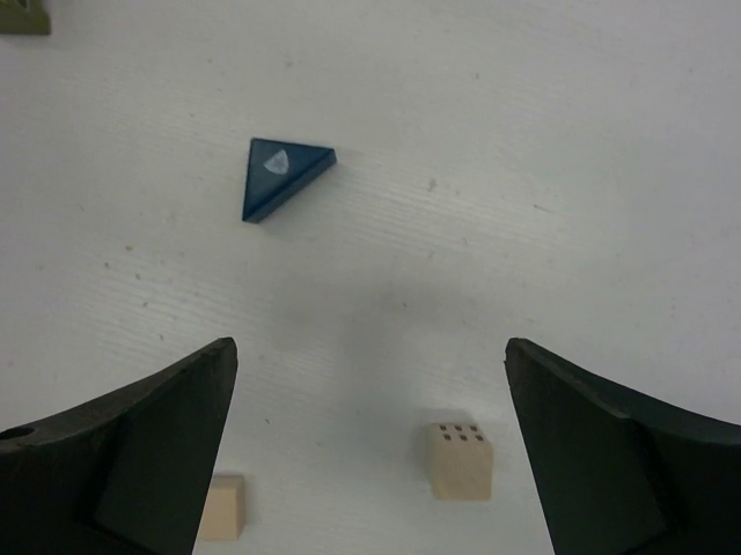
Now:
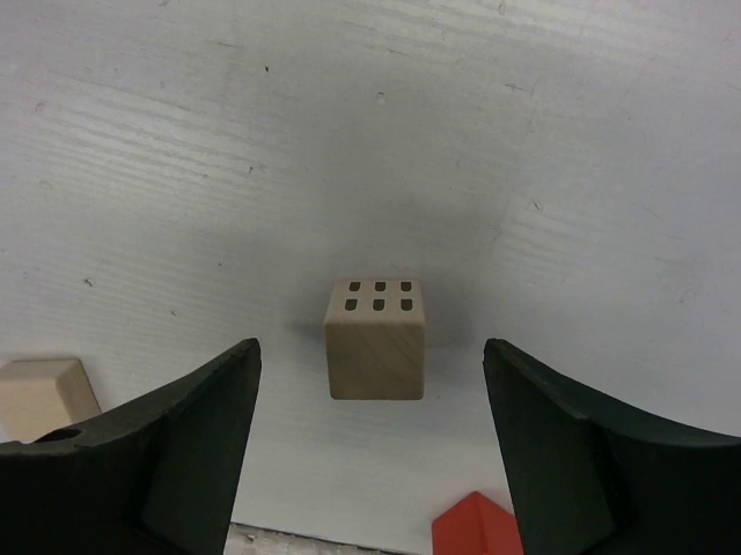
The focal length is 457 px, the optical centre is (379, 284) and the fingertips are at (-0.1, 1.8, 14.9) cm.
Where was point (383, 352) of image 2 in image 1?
[468, 466]
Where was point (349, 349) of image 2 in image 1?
[448, 464]
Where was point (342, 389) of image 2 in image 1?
[442, 491]
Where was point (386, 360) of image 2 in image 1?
[469, 471]
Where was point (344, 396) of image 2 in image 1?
[443, 496]
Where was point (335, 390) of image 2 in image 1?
[437, 492]
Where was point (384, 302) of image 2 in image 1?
[466, 436]
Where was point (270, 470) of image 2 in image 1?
out of view
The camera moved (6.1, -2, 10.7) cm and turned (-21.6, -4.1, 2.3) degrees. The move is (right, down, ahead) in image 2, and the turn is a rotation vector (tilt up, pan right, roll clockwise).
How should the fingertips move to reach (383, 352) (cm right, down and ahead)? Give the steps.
In image 1: (468, 466)
Lens distortion: small
Without the rotation = (468, 466) rotated by (21.6, 4.1, -2.3) degrees = (499, 282)
Parallax in x = 499 - 383 = 116 px
Pixels from centre = 499 - 379 = 120 px
Depth = (focal length * move right - pixels from centre * move ahead) / parallax = (457 * 6.1 - 120 * 10.7) / 116 = (2787.7 - 1284) / 116 = 1503.7 / 116 = 13.0 cm
Right of the camera = (x - centre x) * depth / focal length = (383 - 379) * 13.0 / 457 = 0.1 cm
Down from the camera = (y - centre y) * depth / focal length = (352 - 284) * 13.0 / 457 = 1.9 cm
From the fingertips = (right, down, depth) - fingertips = (0.1, 1.9, 13.0) - (-0.1, 1.8, 14.9) = (0.2, 0.1, -1.9) cm
Between the fingers? maybe
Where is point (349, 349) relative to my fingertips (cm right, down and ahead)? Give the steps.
In image 1: (448, 464)
Lens distortion: small
Without the rotation = (448, 464) rotated by (21.6, 4.1, -2.3) degrees = (480, 281)
Parallax in x = 480 - 349 = 131 px
Pixels from centre = 480 - 379 = 101 px
Depth = (focal length * move right - pixels from centre * move ahead) / parallax = (457 * 6.1 - 101 * 10.7) / 131 = (2787.7 - 1080.7) / 131 = 1707 / 131 = 13.0 cm
Right of the camera = (x - centre x) * depth / focal length = (349 - 379) * 13.0 / 457 = -0.9 cm
Down from the camera = (y - centre y) * depth / focal length = (349 - 284) * 13.0 / 457 = 1.8 cm
From the fingertips = (right, down, depth) - fingertips = (-0.9, 1.8, 13.0) - (-0.1, 1.8, 14.9) = (-0.8, 0.0, -1.9) cm
Between the fingers? maybe
